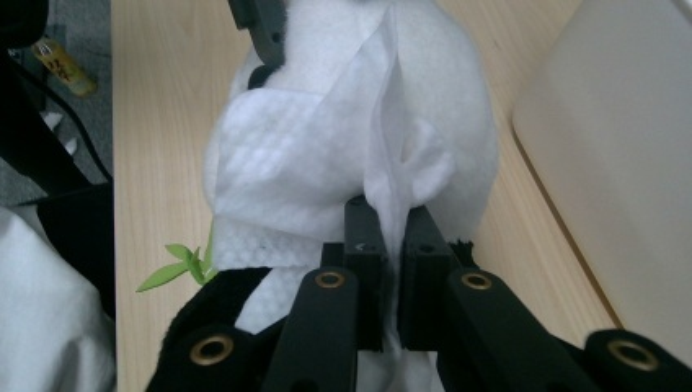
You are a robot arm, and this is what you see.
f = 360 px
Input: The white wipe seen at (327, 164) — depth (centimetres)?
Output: 9.8 centimetres
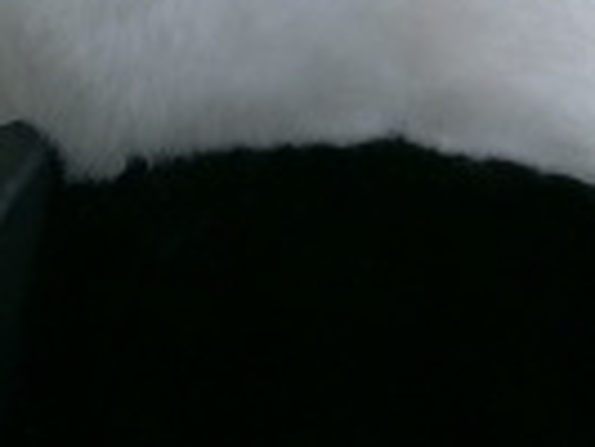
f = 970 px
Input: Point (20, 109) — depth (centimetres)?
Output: 9.2 centimetres
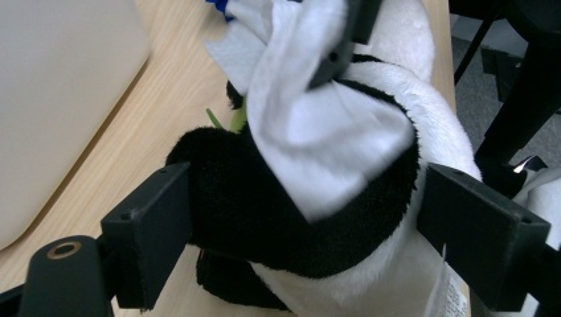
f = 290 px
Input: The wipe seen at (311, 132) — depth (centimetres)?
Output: 10.1 centimetres
